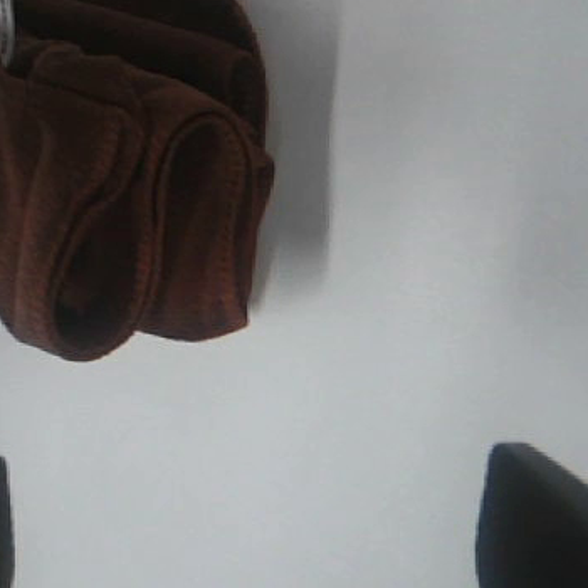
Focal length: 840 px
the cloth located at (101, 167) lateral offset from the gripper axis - left by 3 centimetres
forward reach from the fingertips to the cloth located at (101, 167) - 10 centimetres
